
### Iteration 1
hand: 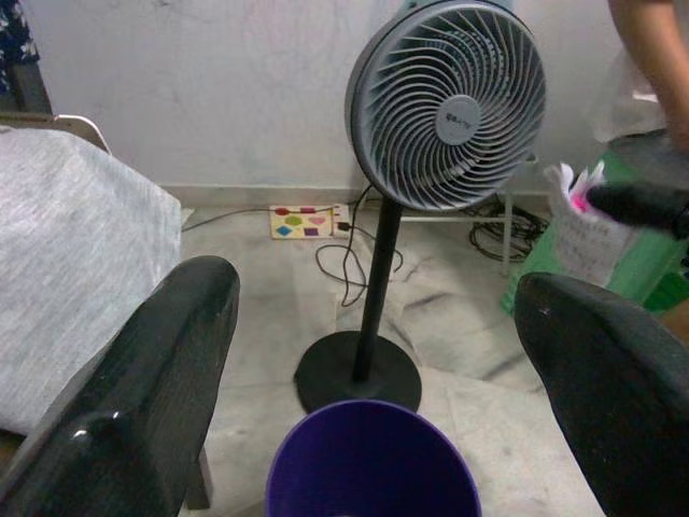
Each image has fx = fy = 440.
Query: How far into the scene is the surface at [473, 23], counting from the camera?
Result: The estimated depth of the surface at [473, 23] from the camera is 0.501 metres.

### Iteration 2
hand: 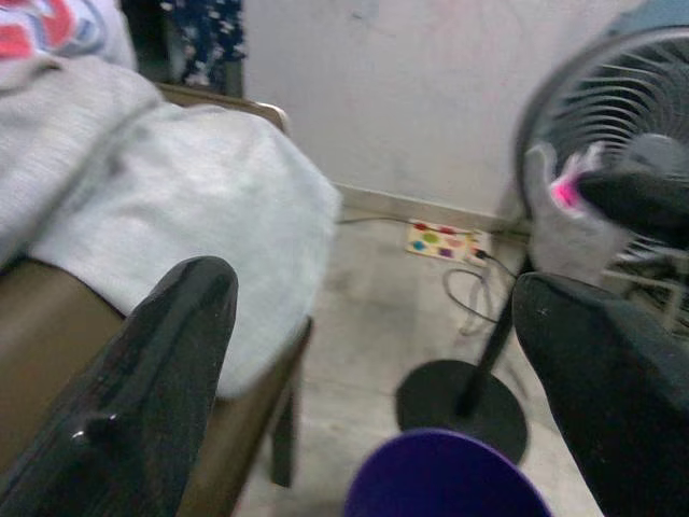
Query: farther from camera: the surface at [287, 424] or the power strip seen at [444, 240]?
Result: Of the surface at [287, 424] and the power strip seen at [444, 240], the one sitting further away is the power strip seen at [444, 240].
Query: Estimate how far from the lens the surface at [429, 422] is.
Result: Measured from the camera, the surface at [429, 422] is 0.911 metres away.
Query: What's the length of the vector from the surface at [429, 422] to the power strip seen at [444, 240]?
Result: The distance of the surface at [429, 422] from the power strip seen at [444, 240] is about 0.679 metres.
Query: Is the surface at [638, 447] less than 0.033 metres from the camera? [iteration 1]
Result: No.
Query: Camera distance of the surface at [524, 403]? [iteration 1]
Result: The surface at [524, 403] lies at roughly 1.021 metres from the camera.
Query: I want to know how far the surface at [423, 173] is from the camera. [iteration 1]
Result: The surface at [423, 173] is at a depth of 0.573 metres.
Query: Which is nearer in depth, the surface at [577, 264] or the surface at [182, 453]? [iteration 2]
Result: Of the surface at [182, 453] and the surface at [577, 264], the one nearer the lens is the surface at [182, 453].
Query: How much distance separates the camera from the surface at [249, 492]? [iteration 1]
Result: The surface at [249, 492] lies at roughly 0.805 metres from the camera.
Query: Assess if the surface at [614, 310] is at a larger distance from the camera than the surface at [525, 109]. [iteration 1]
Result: No.
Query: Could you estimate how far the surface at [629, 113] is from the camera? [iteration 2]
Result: The camera is separated from the surface at [629, 113] by 0.464 metres.
